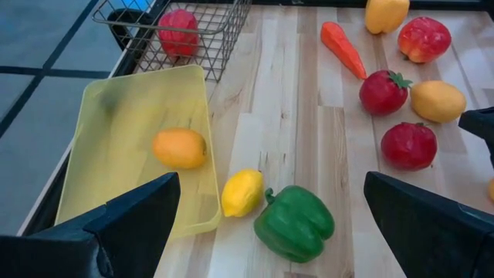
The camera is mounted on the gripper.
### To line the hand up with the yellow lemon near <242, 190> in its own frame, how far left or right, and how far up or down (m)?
left 0.019, down 0.108

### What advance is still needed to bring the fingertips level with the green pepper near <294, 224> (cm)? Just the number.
12.1

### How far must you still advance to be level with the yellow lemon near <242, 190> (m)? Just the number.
0.176

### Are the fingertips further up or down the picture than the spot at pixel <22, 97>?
down

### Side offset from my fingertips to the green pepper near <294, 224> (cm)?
right 3.7

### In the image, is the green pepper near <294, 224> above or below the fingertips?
below

